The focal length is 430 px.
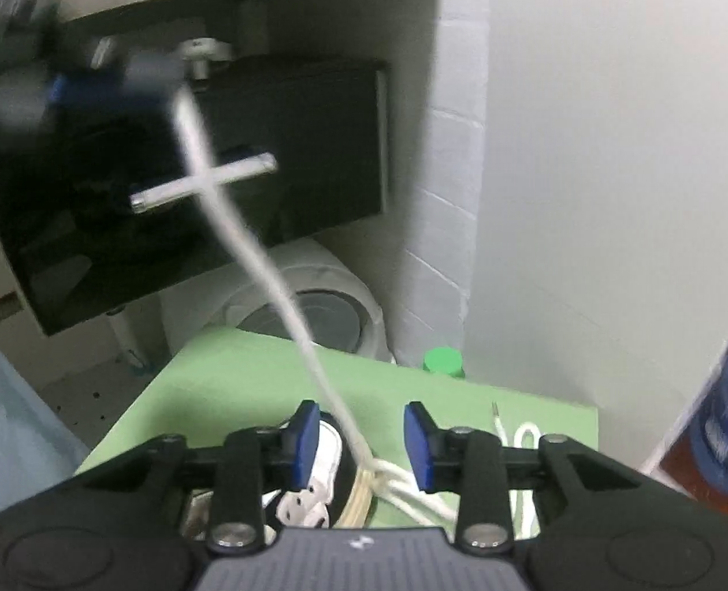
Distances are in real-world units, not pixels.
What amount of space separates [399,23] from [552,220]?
0.921 feet

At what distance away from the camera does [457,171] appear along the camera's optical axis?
440 millimetres

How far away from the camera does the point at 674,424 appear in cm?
29.0

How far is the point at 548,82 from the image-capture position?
299mm

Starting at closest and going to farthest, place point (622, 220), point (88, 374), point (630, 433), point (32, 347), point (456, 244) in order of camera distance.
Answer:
1. point (622, 220)
2. point (630, 433)
3. point (456, 244)
4. point (32, 347)
5. point (88, 374)

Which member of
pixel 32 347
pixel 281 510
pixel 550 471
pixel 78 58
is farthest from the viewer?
pixel 32 347

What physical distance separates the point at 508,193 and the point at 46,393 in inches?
40.98

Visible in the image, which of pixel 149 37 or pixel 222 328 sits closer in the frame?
pixel 222 328

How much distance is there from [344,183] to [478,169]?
0.541ft

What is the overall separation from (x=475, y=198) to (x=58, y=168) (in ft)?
1.37

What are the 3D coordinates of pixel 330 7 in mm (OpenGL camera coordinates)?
(-48, 409, -509)

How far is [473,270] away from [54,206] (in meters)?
0.45

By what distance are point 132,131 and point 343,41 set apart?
1.063 feet

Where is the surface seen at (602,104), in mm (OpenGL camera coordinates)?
(180, 146, -265)

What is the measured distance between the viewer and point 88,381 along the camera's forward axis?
83.3 cm

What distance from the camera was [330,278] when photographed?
0.58m

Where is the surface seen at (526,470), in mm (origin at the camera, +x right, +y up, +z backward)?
(37, -39, -86)

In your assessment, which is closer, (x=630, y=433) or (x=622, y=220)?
(x=622, y=220)

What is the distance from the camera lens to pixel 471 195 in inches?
17.24

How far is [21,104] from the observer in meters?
0.12

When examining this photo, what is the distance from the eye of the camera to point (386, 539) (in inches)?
2.18

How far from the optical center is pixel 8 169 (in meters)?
0.28

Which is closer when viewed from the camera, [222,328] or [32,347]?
[222,328]
